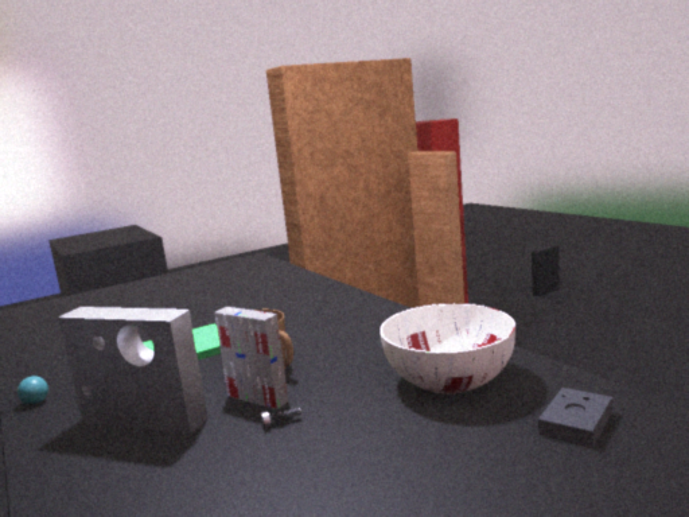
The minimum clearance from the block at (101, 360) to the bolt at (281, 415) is 80 mm.
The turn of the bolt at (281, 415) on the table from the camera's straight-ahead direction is 72 degrees.
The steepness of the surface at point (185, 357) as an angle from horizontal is 90 degrees.
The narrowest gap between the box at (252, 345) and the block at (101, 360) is 55 mm.
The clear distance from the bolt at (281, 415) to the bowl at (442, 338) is 129 mm.
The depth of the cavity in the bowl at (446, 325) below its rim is 71 mm.
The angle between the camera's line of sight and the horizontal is 14 degrees.
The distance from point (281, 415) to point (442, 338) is 268 mm.
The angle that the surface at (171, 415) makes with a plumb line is 0 degrees.
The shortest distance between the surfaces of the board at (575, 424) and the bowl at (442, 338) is 70 mm.
